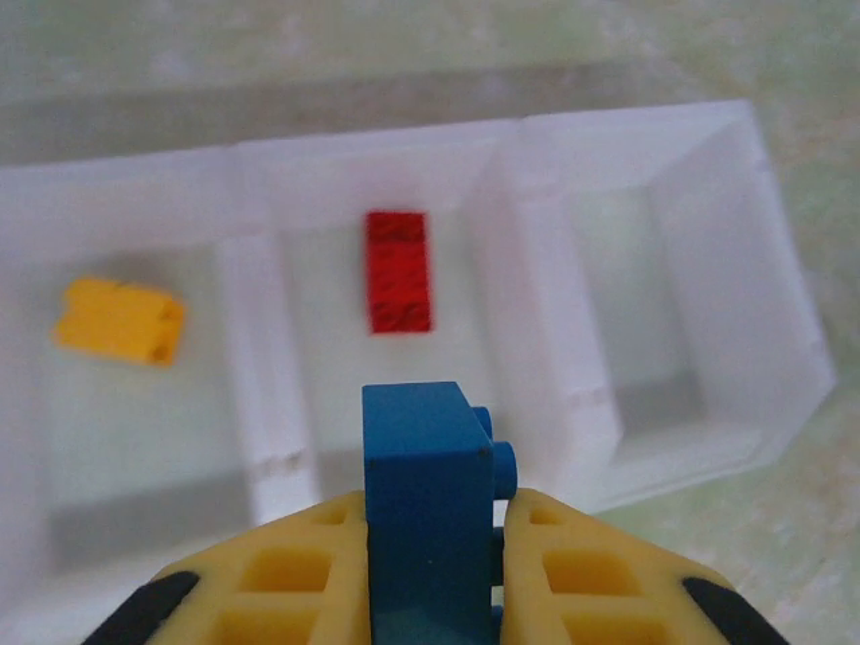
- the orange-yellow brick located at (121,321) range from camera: 0.23 m.
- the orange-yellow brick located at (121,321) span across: 0.03 m.
